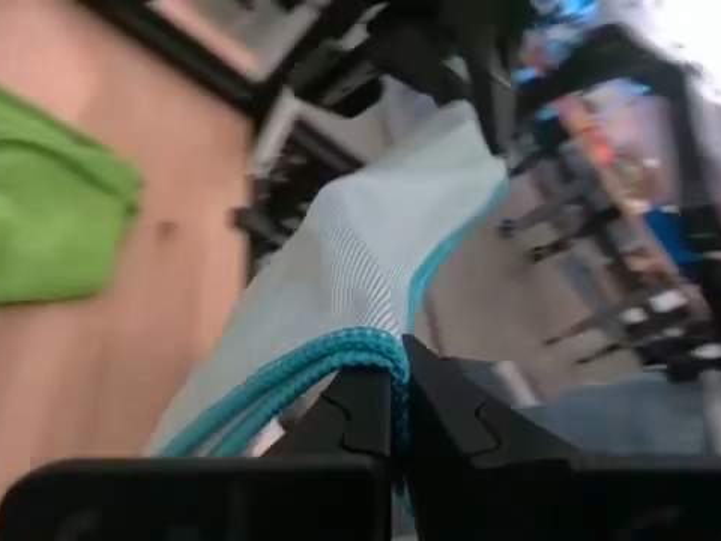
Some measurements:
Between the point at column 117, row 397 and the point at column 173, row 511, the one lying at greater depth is the point at column 117, row 397.
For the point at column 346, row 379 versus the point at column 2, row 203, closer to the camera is the point at column 346, row 379.
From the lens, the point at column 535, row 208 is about 417.4 cm away.
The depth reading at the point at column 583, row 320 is 372.4 cm.
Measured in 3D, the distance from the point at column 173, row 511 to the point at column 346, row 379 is 4.7 cm.
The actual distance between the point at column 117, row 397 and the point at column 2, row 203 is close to 15.5 cm.
